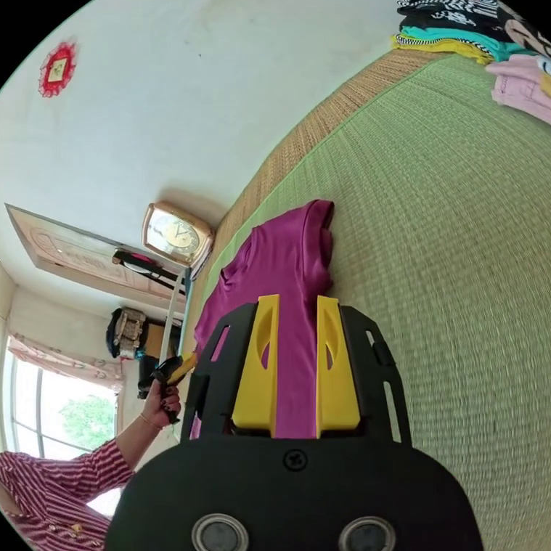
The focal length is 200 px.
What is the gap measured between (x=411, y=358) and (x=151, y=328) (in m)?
2.642

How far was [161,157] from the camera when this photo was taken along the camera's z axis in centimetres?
72.1

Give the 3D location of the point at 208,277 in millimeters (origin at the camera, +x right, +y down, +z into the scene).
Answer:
(-300, 5, 885)

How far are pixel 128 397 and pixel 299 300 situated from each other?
3208 mm

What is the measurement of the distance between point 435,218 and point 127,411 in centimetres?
346.9

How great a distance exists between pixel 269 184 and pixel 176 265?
936 mm

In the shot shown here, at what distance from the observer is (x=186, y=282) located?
4.123ft

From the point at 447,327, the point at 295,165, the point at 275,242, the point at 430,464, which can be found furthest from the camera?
the point at 295,165

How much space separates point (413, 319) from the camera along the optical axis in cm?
15.7

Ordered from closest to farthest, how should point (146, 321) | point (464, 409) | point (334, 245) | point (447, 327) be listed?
point (464, 409), point (447, 327), point (334, 245), point (146, 321)

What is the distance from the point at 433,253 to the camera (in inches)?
6.32

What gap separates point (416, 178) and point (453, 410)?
0.254 m

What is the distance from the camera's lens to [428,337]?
138mm

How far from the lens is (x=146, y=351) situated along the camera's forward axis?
79.48 inches

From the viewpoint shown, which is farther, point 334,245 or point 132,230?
point 132,230

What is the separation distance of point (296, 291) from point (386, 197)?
0.188m

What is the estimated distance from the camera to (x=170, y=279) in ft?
4.363

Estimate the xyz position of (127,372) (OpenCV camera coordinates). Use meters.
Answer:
(-2.138, 1.267, 2.220)

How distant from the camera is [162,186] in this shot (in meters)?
0.841

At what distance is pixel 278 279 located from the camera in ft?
1.208

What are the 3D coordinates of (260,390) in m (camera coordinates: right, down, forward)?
(-0.006, 0.041, 0.065)

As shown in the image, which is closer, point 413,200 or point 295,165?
point 413,200

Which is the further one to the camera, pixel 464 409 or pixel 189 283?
pixel 189 283
